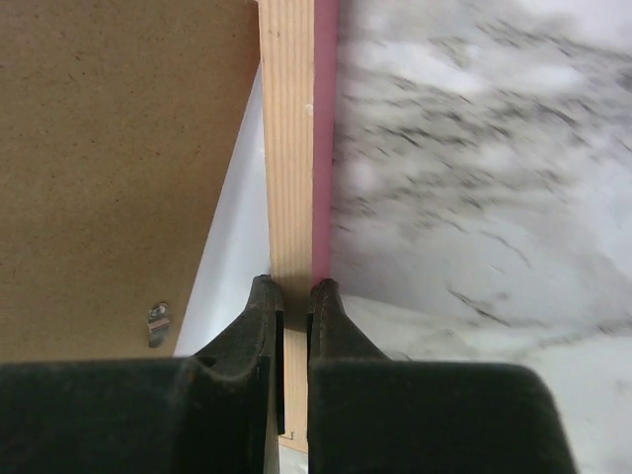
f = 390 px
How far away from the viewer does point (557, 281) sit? Close to 4.9 in.
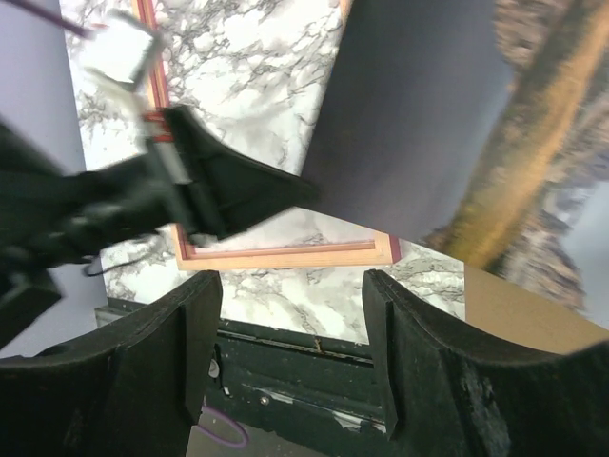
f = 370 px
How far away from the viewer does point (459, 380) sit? Close to 2.4 in.
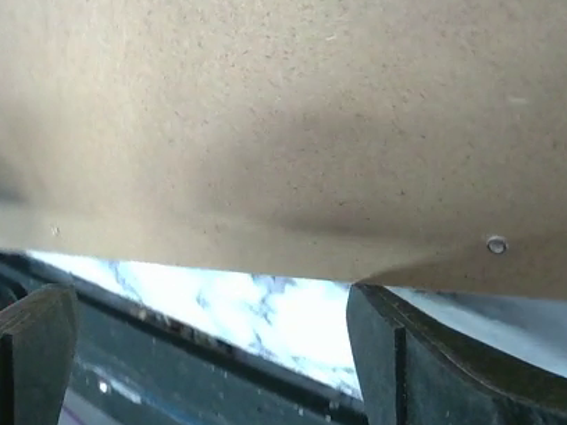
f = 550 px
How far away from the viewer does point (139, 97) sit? Close to 6.3 in.
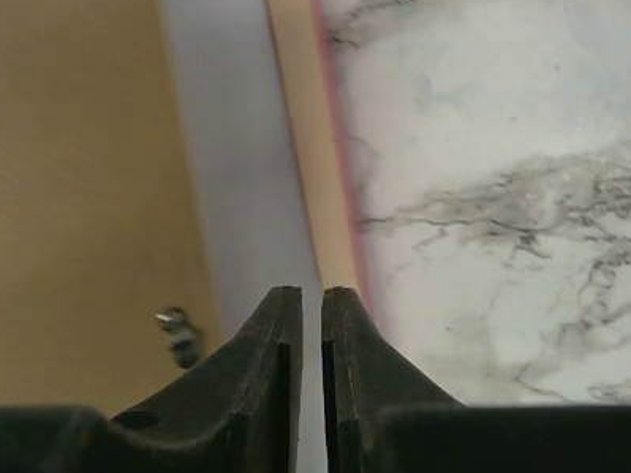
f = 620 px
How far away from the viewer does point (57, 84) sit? Close to 6.0 in.
